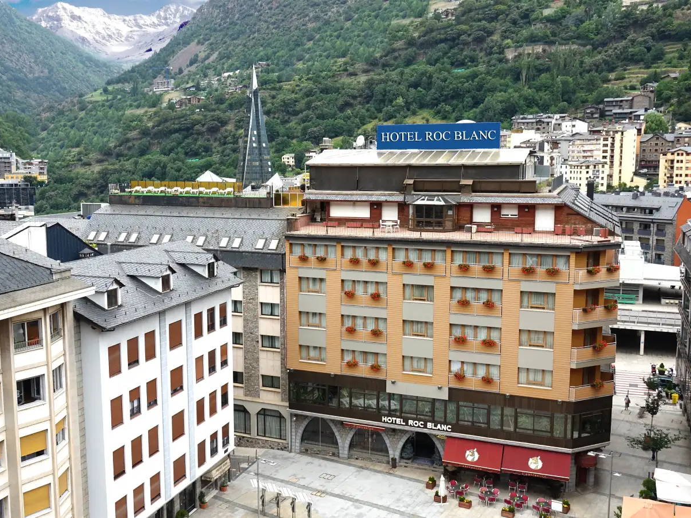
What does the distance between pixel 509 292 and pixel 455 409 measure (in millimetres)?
8971

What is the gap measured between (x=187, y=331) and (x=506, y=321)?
20.7 meters

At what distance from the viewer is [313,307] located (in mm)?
52265

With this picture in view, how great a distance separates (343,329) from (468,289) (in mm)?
9435

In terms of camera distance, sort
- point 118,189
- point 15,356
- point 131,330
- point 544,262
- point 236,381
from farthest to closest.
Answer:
point 118,189
point 236,381
point 544,262
point 131,330
point 15,356

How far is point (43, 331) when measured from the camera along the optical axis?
30.8 metres

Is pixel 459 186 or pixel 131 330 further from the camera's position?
pixel 459 186

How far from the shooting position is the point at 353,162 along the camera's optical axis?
53.5m

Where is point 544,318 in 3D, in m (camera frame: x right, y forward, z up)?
(12.71, 46.72, -3.79)

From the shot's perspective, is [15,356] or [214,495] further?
[214,495]

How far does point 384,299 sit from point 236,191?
62.3ft

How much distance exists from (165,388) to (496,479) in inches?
950

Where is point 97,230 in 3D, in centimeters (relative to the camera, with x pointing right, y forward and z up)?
(-2113, 5997, 246)

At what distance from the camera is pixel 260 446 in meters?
56.0

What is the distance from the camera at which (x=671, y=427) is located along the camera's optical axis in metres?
61.5

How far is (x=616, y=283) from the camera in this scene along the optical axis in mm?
47059

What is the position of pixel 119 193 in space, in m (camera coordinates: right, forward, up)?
(-20.22, 63.03, 5.82)

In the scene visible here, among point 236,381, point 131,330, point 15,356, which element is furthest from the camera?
point 236,381

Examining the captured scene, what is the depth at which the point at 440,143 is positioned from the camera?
56.1 metres

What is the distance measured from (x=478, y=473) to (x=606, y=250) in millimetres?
17570

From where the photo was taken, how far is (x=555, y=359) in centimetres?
4680

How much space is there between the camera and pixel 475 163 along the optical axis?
50.6m

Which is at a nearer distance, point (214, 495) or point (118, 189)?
point (214, 495)
